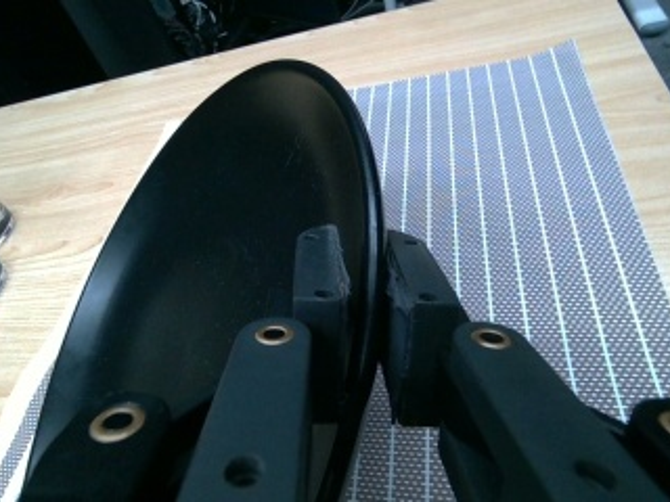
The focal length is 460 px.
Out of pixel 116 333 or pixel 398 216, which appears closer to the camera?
pixel 116 333

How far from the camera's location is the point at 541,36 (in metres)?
0.308

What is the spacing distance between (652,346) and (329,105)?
144 millimetres

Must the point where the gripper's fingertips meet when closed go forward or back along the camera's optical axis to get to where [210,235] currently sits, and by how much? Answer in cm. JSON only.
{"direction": "forward", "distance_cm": 7.5}

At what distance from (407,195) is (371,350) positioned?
17.3 cm

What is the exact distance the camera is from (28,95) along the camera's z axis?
52.83 inches

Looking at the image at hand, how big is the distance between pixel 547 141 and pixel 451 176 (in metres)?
0.054

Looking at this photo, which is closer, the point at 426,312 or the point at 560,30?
the point at 426,312

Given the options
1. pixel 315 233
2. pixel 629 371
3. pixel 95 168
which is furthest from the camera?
pixel 95 168

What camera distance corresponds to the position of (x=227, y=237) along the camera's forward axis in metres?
0.181

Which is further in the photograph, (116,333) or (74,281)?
(74,281)

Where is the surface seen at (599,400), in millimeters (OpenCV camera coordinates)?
(92, 52, 161)

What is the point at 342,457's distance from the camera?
8.1cm

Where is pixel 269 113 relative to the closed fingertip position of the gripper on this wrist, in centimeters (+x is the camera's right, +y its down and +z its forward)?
(-3.1, -6.1, 6.7)

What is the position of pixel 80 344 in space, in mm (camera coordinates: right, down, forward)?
(-114, 42, 199)

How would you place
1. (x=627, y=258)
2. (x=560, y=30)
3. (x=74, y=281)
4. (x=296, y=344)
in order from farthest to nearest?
(x=560, y=30) → (x=74, y=281) → (x=627, y=258) → (x=296, y=344)

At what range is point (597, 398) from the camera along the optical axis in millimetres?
161

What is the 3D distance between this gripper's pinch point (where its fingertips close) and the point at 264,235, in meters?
0.064

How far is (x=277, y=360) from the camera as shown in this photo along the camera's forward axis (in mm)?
65

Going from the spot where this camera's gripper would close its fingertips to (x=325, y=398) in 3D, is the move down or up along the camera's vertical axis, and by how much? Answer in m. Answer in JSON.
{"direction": "down", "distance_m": 0.019}

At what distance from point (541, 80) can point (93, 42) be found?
143.8 cm

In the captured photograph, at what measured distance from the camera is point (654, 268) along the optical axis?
18.5cm

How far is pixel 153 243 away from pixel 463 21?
28.7 cm

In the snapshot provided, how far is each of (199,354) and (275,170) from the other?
7.4 cm

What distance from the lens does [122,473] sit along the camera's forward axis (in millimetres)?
49

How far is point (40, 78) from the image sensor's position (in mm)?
1352

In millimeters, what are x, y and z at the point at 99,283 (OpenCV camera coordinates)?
(-111, 15, 210)
